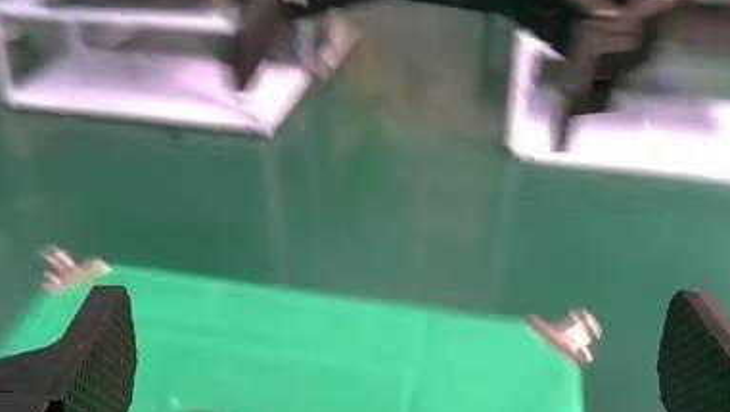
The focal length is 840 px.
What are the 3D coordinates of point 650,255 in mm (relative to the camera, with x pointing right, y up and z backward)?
(697, -124, -2043)

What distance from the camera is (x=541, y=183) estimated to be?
7.538 ft

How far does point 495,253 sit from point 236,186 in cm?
71.6

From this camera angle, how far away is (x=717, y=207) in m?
2.21

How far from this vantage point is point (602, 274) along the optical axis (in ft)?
6.49

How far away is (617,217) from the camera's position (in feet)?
7.12

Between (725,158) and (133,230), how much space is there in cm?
164.3

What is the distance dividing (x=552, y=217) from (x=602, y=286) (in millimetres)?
277

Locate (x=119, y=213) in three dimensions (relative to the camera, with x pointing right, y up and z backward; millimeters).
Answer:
(-630, -22, -2136)

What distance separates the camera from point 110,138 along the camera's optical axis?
2424mm

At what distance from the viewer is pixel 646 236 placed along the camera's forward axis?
2.11 m

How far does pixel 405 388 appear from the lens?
0.71 meters

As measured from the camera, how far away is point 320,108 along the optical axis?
258.7cm

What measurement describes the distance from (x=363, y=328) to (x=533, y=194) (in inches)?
61.32

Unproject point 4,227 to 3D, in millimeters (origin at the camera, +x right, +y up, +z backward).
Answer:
(-907, -54, -2082)

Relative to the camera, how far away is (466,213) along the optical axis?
2.17 metres
